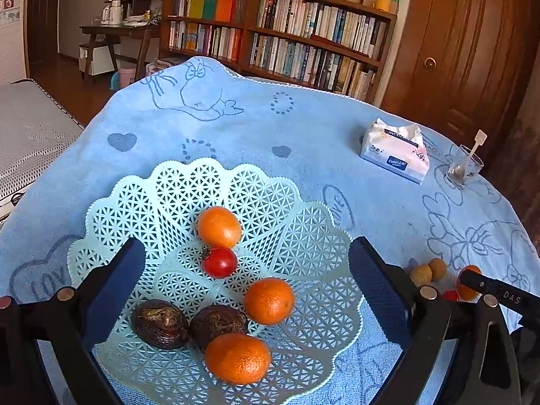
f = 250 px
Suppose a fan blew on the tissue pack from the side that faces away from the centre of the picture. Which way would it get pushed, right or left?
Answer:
left
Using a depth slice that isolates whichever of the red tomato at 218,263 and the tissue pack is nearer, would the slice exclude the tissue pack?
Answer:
yes
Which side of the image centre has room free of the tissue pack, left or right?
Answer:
left
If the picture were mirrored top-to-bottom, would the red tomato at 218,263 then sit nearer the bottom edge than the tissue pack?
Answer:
no
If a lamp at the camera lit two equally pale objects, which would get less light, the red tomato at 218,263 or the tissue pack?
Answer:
the tissue pack
